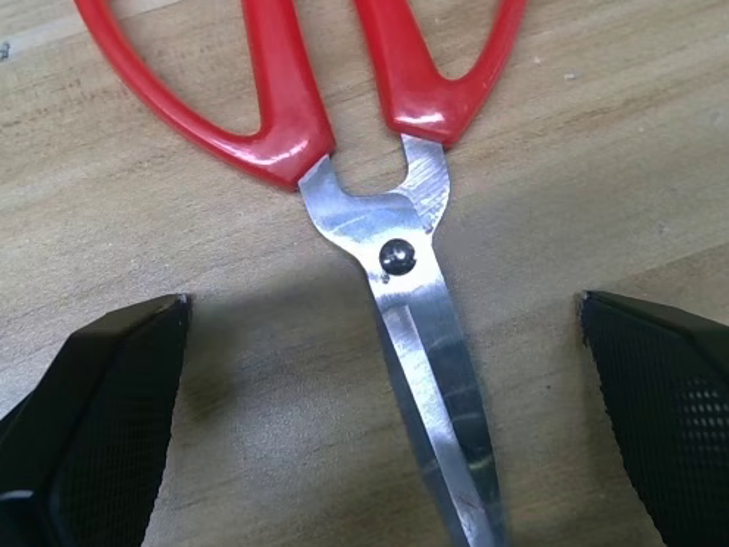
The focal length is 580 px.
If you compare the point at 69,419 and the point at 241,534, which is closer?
the point at 69,419

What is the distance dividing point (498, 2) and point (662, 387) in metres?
0.077

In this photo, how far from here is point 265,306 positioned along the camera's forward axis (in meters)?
0.105

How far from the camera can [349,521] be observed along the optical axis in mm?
101

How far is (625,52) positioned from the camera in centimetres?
11.3

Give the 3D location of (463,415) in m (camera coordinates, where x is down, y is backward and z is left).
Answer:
(0.024, -0.099, -0.017)

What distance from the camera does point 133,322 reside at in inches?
3.16

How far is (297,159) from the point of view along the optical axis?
101mm

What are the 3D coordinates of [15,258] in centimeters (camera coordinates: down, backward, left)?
(-0.3, -10.5, 6.5)

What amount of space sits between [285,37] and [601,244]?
0.226ft

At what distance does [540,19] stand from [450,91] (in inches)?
1.08

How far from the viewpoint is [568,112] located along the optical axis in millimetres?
111

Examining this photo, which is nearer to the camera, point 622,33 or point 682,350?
point 682,350

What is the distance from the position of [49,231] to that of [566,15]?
108 mm

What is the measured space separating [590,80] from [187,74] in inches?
3.05

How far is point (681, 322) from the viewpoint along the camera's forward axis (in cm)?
8.0

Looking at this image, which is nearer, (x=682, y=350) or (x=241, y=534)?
(x=682, y=350)

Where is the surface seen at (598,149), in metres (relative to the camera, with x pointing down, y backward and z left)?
(-0.023, -0.110, -0.044)

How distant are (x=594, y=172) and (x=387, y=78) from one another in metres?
0.043

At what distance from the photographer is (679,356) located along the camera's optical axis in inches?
2.98

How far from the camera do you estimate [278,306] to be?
0.105m
